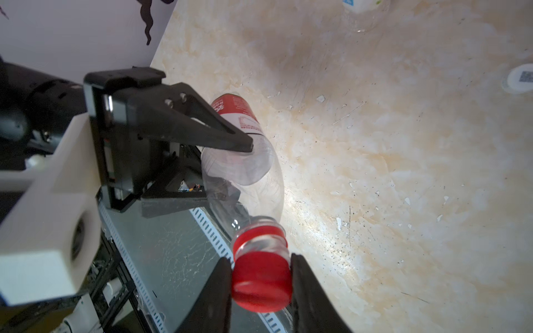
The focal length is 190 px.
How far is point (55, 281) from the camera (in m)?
0.071
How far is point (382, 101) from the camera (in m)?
0.285
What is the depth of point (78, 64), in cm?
48.0
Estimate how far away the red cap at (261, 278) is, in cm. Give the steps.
Real size: about 2.6 cm
Endpoints: (261, 251), (261, 312)
Size in the image = 312 - 251 = 61 px
Distance from the camera = focal length * real size / size in the image = 190 * 2.6 / 61 = 8.1 cm
